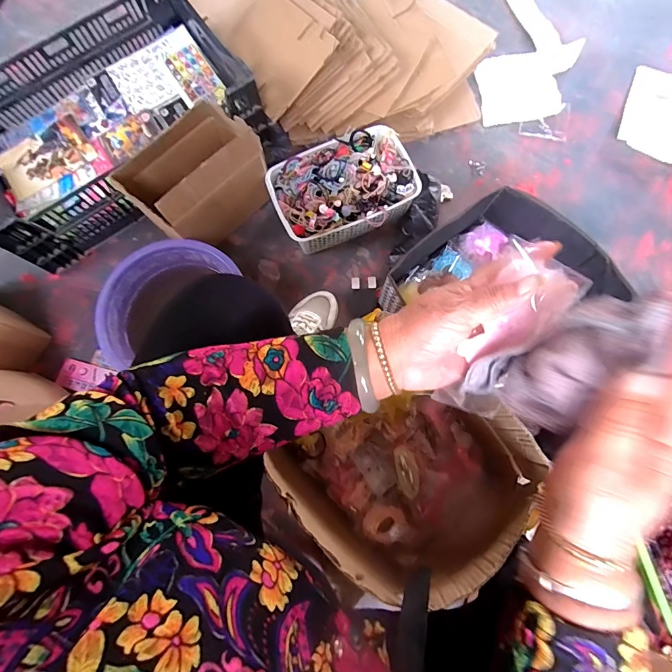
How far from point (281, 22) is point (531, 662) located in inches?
43.78

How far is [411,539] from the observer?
2.204 ft

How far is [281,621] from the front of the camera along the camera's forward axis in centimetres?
23.5

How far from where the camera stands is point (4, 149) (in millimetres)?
901

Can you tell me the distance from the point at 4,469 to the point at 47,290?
870 millimetres

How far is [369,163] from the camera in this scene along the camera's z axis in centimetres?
77.6

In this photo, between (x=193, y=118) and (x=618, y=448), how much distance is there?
813 mm

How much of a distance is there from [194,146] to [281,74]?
27.7cm

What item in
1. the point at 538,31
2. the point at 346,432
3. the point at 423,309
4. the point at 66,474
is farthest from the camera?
the point at 538,31

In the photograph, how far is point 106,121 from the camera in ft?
2.916

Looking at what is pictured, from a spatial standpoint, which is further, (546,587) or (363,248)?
(363,248)

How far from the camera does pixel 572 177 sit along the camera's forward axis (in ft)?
2.994

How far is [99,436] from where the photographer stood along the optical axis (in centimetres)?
23.0

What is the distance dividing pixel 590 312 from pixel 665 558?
0.698m

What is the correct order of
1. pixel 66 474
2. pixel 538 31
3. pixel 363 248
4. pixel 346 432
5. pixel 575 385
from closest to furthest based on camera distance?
pixel 66 474 < pixel 575 385 < pixel 346 432 < pixel 363 248 < pixel 538 31

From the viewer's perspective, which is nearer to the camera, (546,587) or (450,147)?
(546,587)

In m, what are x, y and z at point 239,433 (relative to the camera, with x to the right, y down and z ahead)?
(-0.072, 0.073, 0.284)

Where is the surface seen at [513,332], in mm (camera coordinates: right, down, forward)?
(134, -3, 286)

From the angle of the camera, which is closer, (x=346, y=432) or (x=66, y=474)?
(x=66, y=474)

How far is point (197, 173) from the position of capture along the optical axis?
676mm

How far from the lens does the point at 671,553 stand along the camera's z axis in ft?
2.085

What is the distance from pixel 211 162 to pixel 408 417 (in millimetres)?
581

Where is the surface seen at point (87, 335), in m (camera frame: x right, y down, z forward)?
(-0.540, -0.002, 0.826)
